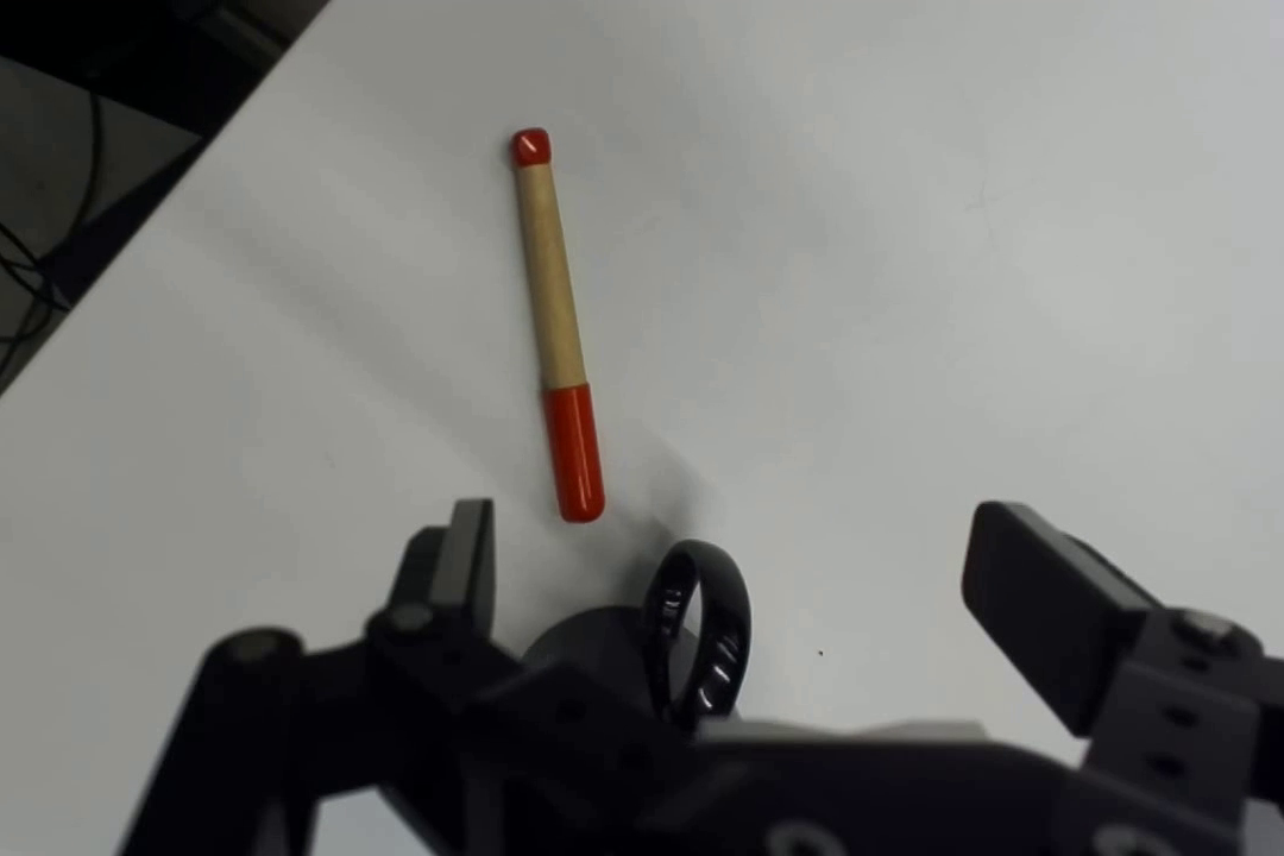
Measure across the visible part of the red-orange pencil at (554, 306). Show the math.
Actual size ≈ 14.0 cm
Edge pixels: (530, 128), (584, 520)
Apparent size = √((584 − 530)² + (520 − 128)²) = 396 px
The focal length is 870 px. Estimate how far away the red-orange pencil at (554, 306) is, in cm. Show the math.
Distance = focal length × actual size ÷ apparent size = 870 × 14.0 ÷ 396 = 30.8 cm
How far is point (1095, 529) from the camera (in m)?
0.336
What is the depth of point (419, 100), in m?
0.308
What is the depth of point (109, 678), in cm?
35.1
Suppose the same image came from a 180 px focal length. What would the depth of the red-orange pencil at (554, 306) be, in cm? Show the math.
Distance = focal length × actual size ÷ apparent size = 180 × 14.0 ÷ 396 = 6.4 cm
